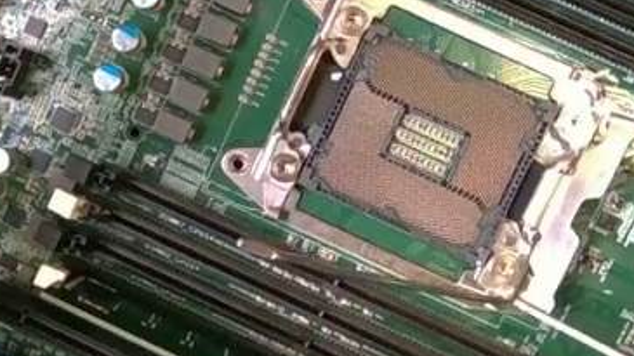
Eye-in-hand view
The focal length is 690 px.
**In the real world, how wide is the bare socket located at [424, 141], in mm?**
The bare socket located at [424, 141]: about 86 millimeters.

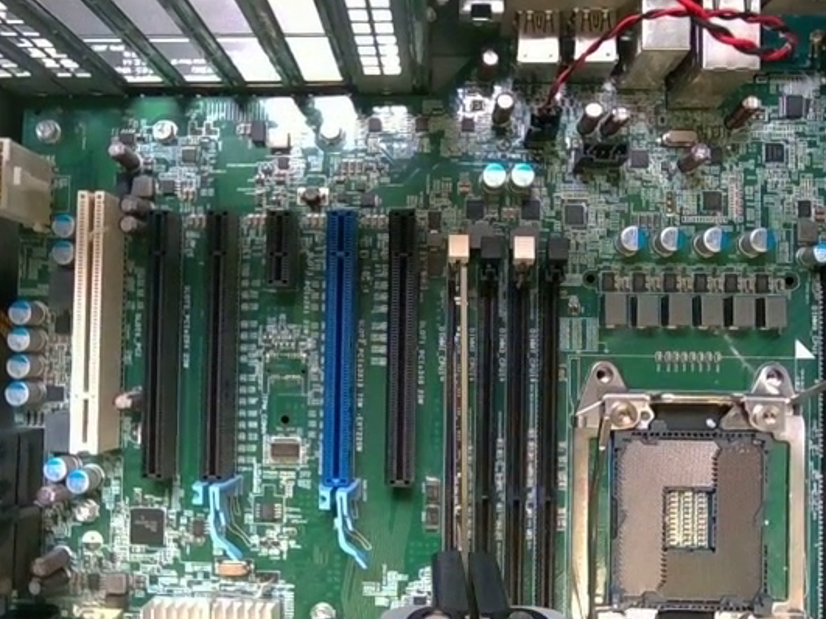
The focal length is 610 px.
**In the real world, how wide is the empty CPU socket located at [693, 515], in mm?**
The empty CPU socket located at [693, 515]: about 47 millimeters.

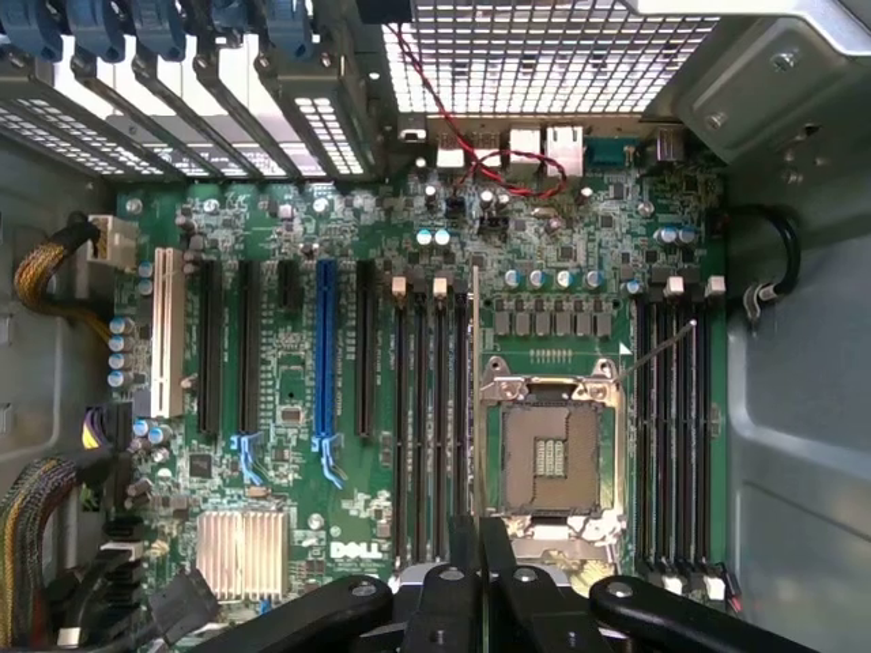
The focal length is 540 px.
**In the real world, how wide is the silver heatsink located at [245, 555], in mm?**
The silver heatsink located at [245, 555]: about 46 millimeters.

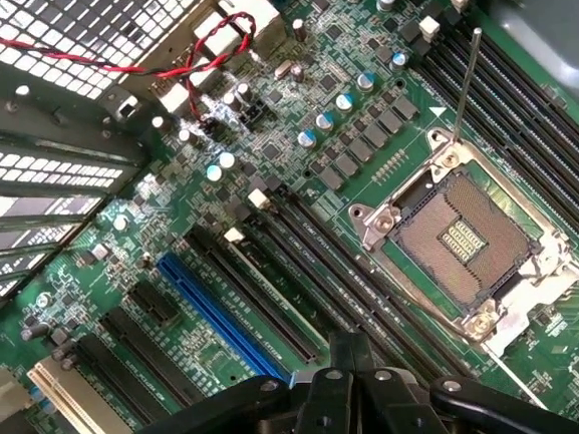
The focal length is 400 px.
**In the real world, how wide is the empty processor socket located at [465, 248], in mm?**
The empty processor socket located at [465, 248]: about 58 millimeters.

